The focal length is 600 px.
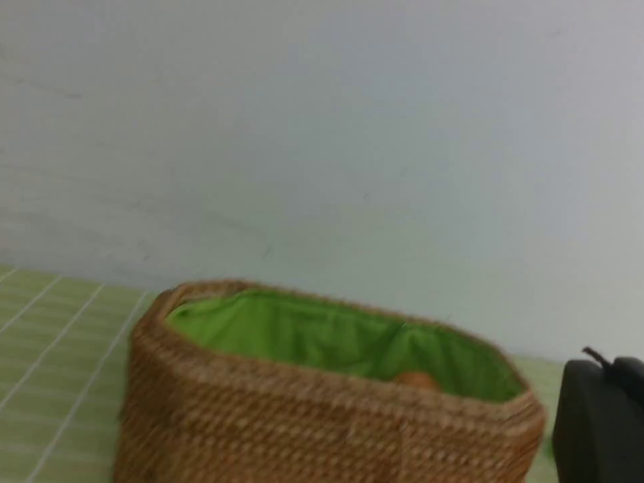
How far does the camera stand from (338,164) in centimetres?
59.5

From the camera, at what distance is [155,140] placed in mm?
585

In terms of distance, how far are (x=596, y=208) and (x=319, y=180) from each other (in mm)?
290

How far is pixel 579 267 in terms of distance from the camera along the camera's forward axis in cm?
63.7

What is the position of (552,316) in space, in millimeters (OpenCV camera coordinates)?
(255, 84, 656)

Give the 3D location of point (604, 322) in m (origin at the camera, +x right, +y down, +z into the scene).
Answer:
(0.317, 0.091, 0.659)

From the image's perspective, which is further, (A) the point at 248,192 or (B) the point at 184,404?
(A) the point at 248,192

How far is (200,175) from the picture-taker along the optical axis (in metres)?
0.597

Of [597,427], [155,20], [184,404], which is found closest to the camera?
[597,427]

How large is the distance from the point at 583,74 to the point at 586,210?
138 millimetres

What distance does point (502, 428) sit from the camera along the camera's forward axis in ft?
1.156

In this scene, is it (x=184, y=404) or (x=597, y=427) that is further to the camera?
(x=184, y=404)

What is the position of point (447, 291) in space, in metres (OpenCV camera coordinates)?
(0.134, 0.054, 0.643)

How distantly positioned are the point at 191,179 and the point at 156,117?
64 mm

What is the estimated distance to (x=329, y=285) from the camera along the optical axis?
2.093ft

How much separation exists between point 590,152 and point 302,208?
296 mm

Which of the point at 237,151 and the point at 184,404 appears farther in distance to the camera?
the point at 237,151

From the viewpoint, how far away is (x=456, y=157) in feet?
1.950

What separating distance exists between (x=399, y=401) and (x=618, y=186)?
15.65 inches

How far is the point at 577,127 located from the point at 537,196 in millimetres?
78

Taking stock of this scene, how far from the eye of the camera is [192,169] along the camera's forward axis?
0.595 m

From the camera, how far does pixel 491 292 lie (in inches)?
25.38

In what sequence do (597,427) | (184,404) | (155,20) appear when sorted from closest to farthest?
(597,427)
(184,404)
(155,20)
